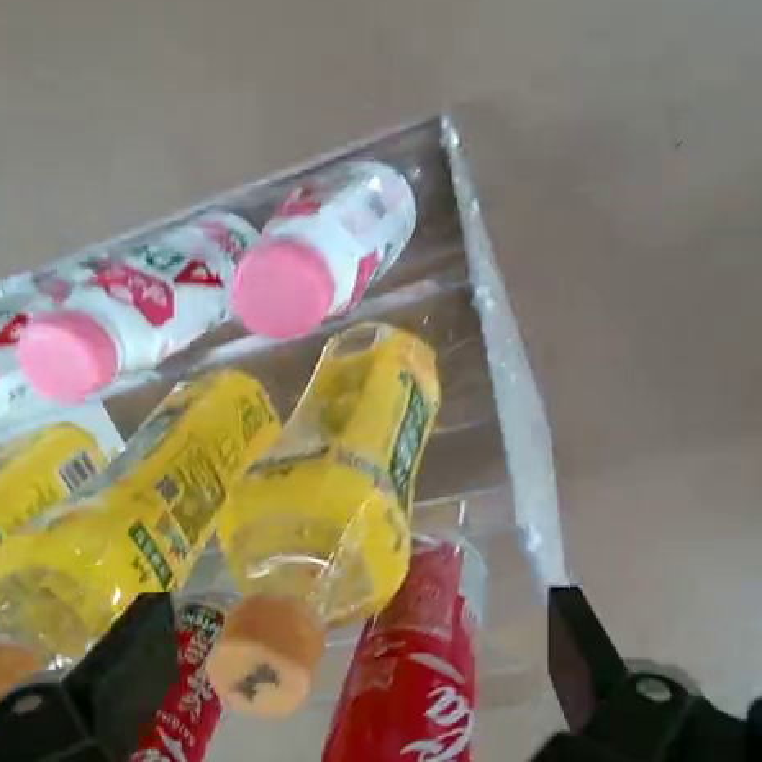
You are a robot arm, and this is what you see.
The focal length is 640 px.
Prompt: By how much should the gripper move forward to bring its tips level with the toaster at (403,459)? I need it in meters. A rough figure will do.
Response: No toaster in view

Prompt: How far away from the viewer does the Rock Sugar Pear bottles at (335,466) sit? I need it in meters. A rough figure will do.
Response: 0.22 m

